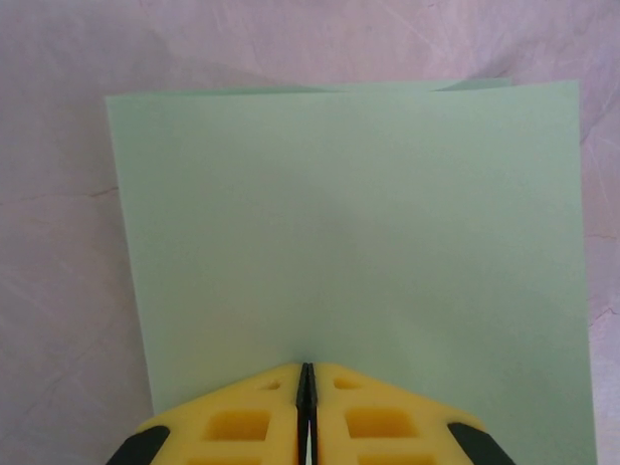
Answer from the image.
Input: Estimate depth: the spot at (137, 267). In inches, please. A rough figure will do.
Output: 3
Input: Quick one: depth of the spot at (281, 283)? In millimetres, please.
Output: 86
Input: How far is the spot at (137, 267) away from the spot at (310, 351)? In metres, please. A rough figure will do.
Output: 0.05
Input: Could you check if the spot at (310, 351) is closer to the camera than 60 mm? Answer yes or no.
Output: no
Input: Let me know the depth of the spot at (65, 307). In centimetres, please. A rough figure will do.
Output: 6
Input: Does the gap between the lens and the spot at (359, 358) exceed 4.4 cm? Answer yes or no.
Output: yes
